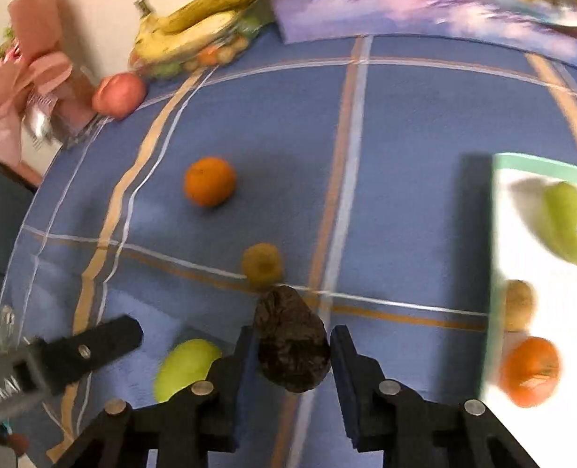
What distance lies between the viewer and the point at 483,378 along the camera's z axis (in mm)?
97

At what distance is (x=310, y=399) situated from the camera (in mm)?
143

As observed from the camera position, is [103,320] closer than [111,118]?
Yes

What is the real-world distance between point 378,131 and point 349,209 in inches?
2.72

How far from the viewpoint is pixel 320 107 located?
0.230m

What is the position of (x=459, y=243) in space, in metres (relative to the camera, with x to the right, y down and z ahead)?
(0.101, 0.004, 0.151)

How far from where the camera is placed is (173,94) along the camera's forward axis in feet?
1.134

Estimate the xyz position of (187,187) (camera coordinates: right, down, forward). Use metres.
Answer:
(-0.076, -0.036, 0.209)

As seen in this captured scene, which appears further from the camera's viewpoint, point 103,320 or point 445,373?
point 103,320

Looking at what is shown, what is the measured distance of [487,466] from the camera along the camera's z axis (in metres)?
0.037

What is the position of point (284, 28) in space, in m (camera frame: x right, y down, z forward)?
(-0.006, -0.255, 0.291)

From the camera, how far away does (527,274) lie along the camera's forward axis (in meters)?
0.126

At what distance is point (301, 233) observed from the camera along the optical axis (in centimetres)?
18.9

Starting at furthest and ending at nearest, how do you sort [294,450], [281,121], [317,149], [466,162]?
[281,121] → [317,149] → [466,162] → [294,450]

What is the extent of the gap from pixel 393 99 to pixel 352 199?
102mm

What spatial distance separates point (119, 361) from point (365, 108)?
293 millimetres

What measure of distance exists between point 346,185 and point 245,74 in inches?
8.20

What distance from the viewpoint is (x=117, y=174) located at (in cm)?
30.7

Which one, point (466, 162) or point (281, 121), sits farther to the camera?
point (281, 121)

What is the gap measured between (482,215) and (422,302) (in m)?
0.069

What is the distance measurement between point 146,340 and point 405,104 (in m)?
0.276

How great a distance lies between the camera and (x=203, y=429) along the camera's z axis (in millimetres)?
60

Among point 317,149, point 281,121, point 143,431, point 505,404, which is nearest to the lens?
point 143,431
